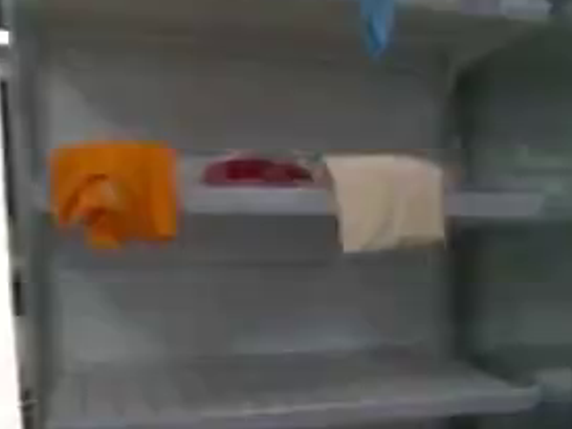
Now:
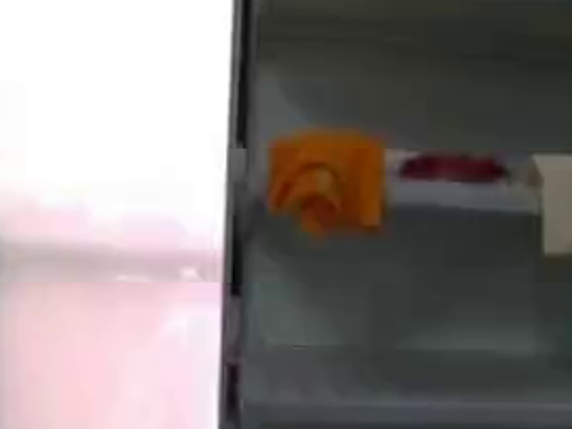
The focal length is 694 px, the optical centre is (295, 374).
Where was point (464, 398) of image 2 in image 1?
[282, 402]
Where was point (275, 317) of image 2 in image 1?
[90, 334]
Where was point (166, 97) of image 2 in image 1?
out of view
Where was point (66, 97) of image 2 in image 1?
out of view
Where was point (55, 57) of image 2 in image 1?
out of view
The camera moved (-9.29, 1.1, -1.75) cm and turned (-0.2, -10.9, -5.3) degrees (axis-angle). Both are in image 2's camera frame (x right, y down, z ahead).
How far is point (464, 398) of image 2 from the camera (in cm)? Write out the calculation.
Match in image 1: (282, 402)
Lens distortion: small
Without the rotation = (282, 402) rotated by (0.2, 10.9, 5.3) degrees = (413, 405)
Shift in x = 413 - 464 = -51 px
Pixels from centre = 413 - 295 = 118 px
Depth = (focal length × move right - pixels from centre × move ahead) / shift = (694 × (-9.29) - 118 × (-1.75)) / (-51) = (-6447.26 - (-206.5)) / (-51) = -6240.76 / (-51) = 122.4 cm
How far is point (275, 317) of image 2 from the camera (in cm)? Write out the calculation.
Match in image 1: (90, 334)
Lens distortion: small
Without the rotation = (90, 334) rotated by (0.2, 10.9, 5.3) degrees = (232, 321)
Shift in x = 232 - 275 = -43 px
Pixels from centre = 232 - 295 = -63 px
Depth = (focal length × move right - pixels from centre × move ahead) / shift = (694 × (-9.29) - (-63) × (-1.75)) / (-43) = (-6447.26 - 110.25) / (-43) = -6557.51 / (-43) = 152.5 cm
